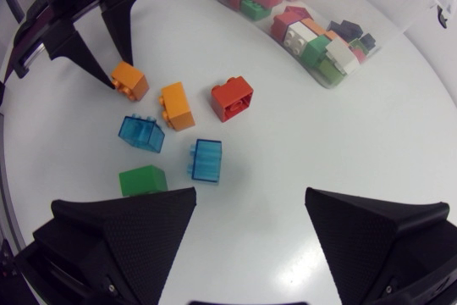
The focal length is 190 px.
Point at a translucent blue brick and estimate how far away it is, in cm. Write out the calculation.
Location: (206, 151)
Edge pixels: (202, 181), (207, 140)
Size in pixels = √((207 - 202)² + (181 - 140)²) = 41 px
Physical size ≈ 3.1 cm
Depth = focal length × physical size / size in pixels = 190 × 3.1 / 41 = 14.4 cm
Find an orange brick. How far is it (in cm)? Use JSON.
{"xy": [129, 81], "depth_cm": 14.4}
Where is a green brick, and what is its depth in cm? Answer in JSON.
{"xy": [143, 180], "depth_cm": 12.5}
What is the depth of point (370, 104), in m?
0.220
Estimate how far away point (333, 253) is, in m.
0.071
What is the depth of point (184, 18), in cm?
21.8
